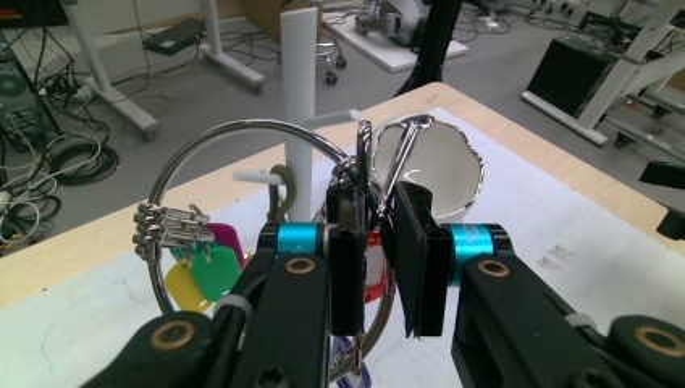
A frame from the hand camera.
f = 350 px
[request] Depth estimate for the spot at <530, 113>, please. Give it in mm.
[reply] 1909 mm.
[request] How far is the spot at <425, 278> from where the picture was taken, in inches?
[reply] 3.0 in.
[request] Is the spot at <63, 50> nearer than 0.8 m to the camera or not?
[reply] No.
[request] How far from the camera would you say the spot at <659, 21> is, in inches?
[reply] 56.2 in.
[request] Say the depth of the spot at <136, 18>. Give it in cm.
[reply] 176.8 cm.
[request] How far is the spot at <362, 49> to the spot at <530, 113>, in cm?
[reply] 106.0 cm.
